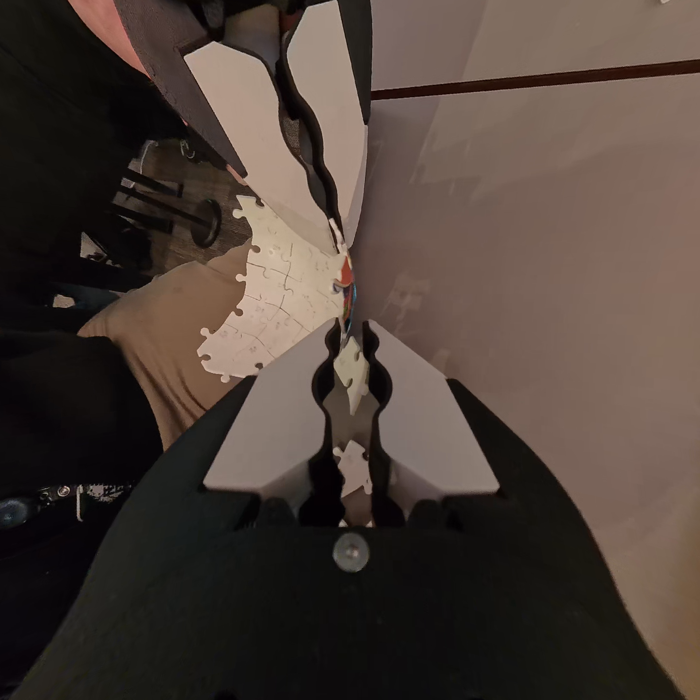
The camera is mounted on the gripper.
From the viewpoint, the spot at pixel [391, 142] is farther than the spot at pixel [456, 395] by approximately 9.3cm.
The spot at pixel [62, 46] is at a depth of 17.4cm.
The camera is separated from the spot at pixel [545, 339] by 13.4cm.
